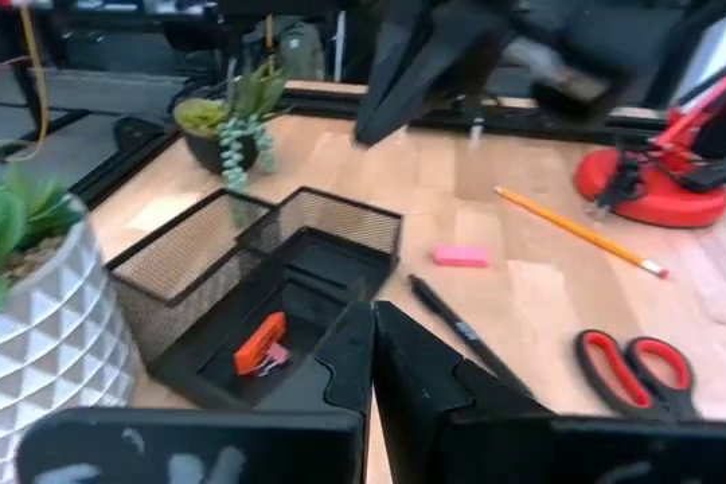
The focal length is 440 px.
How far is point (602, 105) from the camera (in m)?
0.222
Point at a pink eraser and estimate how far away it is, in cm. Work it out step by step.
Location: (468, 256)
Edges: (433, 256), (487, 256)
Span in the image = 487 − 433 = 54 px
True span ≈ 5.0 cm
Distance = focal length × true span ÷ span in the image = 440 × 5.0 ÷ 54 = 40.7 cm
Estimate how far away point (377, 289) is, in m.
0.365
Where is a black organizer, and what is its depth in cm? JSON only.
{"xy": [211, 283], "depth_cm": 24.4}
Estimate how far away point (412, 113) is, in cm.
21.8
